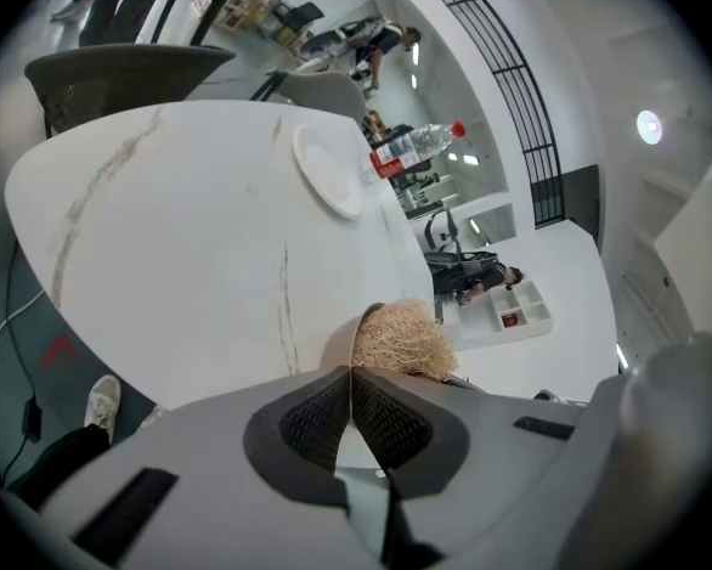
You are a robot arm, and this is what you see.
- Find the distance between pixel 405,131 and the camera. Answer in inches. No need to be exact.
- 58in
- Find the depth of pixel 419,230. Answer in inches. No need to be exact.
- 105in
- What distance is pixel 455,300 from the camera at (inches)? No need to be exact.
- 84in
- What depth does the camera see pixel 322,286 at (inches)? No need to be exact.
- 7in
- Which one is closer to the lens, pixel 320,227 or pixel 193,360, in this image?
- Pixel 193,360
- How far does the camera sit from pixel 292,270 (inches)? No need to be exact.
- 6in
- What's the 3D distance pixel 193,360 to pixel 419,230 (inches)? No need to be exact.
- 116in
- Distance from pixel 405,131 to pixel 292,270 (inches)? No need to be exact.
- 82in
